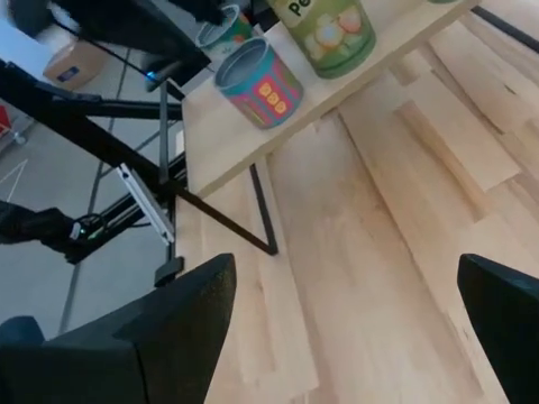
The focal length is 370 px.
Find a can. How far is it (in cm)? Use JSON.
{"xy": [257, 83], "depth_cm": 32.0}
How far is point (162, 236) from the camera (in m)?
0.611
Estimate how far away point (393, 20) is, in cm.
34.1
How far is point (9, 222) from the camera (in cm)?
63.8
